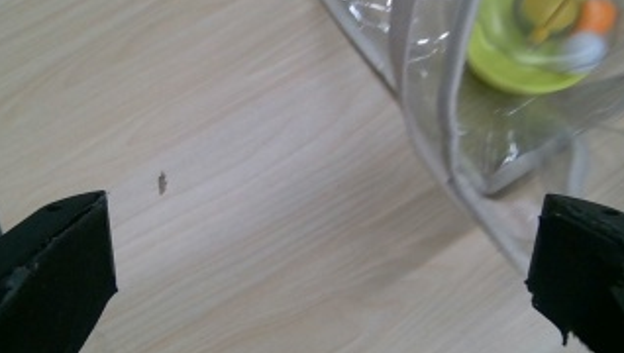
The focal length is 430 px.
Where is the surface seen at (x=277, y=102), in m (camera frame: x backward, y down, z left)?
(-0.306, -0.053, 0.025)

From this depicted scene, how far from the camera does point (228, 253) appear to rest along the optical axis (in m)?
0.275

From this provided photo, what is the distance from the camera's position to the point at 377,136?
0.983 feet

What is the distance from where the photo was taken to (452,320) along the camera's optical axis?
267 millimetres

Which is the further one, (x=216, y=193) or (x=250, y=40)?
(x=250, y=40)

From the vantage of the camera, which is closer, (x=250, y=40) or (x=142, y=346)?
(x=142, y=346)

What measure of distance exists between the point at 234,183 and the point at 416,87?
145 mm

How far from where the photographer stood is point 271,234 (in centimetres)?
27.9

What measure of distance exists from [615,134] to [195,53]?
0.986 ft

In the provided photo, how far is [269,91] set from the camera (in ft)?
1.011

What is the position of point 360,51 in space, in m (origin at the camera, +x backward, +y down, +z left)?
(-0.318, -0.092, -0.035)

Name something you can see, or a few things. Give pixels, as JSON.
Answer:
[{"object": "ring", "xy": [519, 48]}]

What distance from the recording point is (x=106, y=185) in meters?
0.287

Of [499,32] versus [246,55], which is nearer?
[499,32]

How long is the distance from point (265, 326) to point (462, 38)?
0.197 metres

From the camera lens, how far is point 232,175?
0.953 feet

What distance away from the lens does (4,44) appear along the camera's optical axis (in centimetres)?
31.8

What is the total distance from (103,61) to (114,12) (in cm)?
4.4
